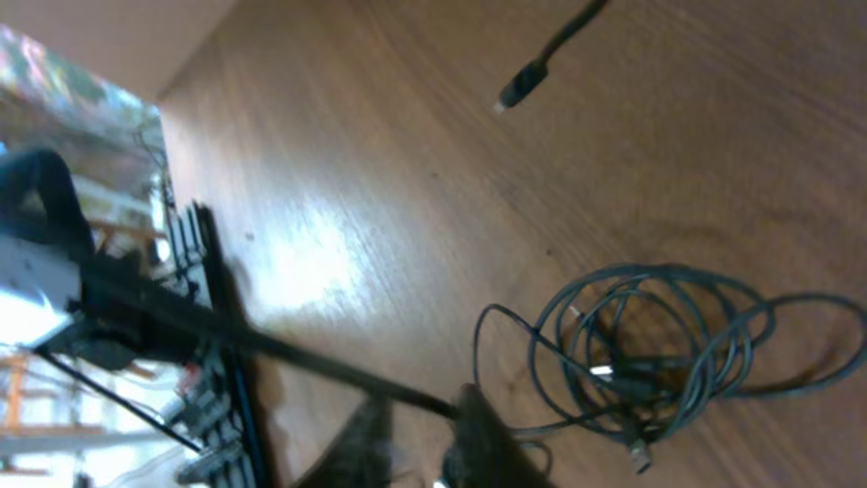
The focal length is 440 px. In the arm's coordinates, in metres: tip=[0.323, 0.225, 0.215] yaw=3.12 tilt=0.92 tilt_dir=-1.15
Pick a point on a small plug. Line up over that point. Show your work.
Small plug: pixel (531, 75)
Where the gripper would land: (604, 413)
Error right in the image ≈ -0.021 m
Error up in the image ≈ 0.268 m
Image right, in the arm's axes = (cos(yaw), sin(yaw)) = (cos(3.12), sin(3.12)) = (-1.000, 0.022)
Image up, in the arm's axes = (-sin(yaw), cos(yaw)) = (-0.022, -1.000)
Move = error right · image right + error up · image up = -0.021 · (-1.000, 0.022) + 0.268 · (-0.022, -1.000) = (0.015, -0.268) m
New position = tip + move = (0.323, 0.225) + (0.015, -0.268) = (0.338, -0.043) m
Length of the move = √(0.015² + (-0.268)²) = 0.268 m
Lined up already (within 0.02 m)? 0.268 ≥ 0.02, so no
